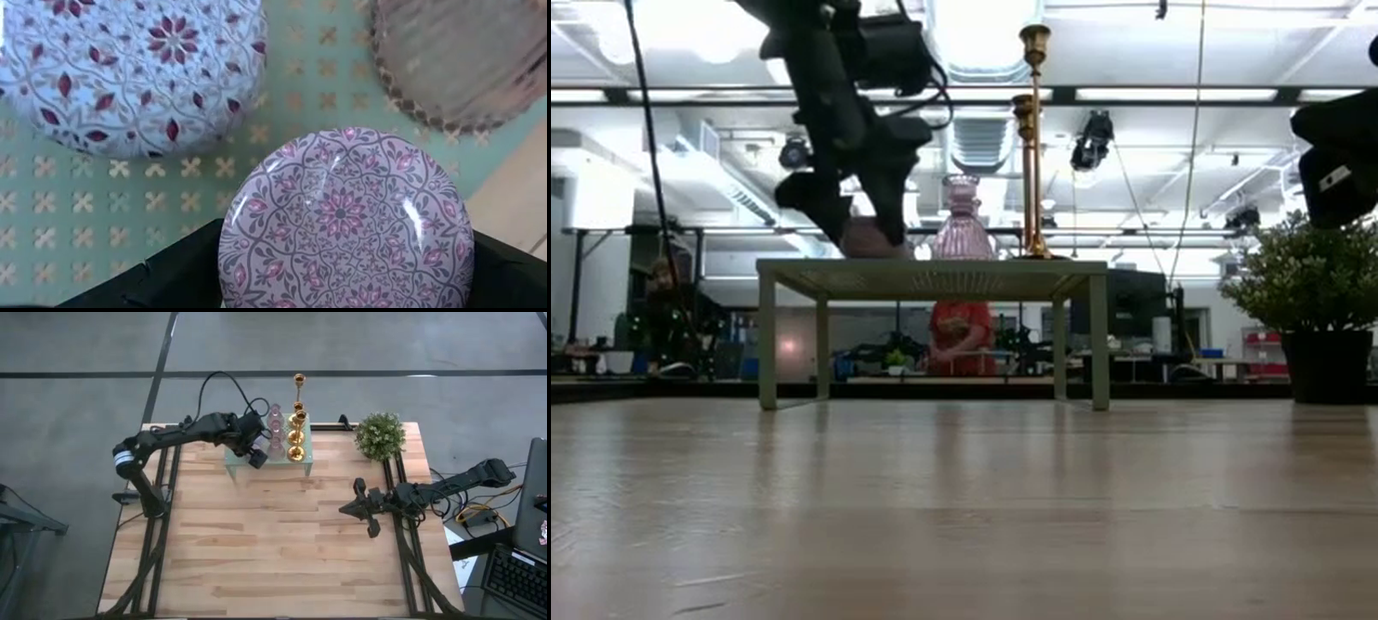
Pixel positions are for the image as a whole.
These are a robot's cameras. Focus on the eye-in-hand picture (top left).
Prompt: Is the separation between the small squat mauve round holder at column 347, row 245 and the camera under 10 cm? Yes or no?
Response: yes

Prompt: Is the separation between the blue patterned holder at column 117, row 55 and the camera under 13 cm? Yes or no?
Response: yes

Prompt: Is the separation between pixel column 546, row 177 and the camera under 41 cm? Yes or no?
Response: yes

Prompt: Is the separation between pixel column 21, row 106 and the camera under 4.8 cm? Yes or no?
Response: no

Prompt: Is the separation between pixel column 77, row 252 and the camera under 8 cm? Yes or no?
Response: no

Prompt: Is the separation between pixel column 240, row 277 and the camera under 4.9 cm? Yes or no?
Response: no

